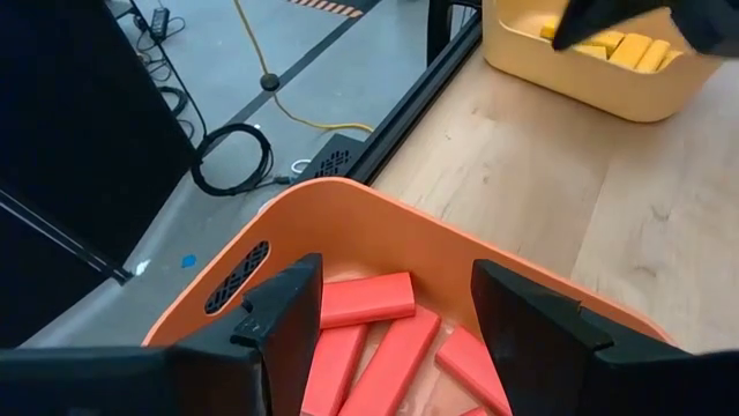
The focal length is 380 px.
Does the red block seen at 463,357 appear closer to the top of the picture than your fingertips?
no
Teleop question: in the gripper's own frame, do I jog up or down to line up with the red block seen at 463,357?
down
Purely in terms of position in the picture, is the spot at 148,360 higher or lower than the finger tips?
lower
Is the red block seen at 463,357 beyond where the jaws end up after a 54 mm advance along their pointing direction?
yes
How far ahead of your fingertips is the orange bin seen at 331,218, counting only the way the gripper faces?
117 mm
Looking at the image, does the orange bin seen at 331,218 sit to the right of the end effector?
no
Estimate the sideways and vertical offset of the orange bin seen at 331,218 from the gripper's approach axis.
35 mm to the left, then 27 mm down
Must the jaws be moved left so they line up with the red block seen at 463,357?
no
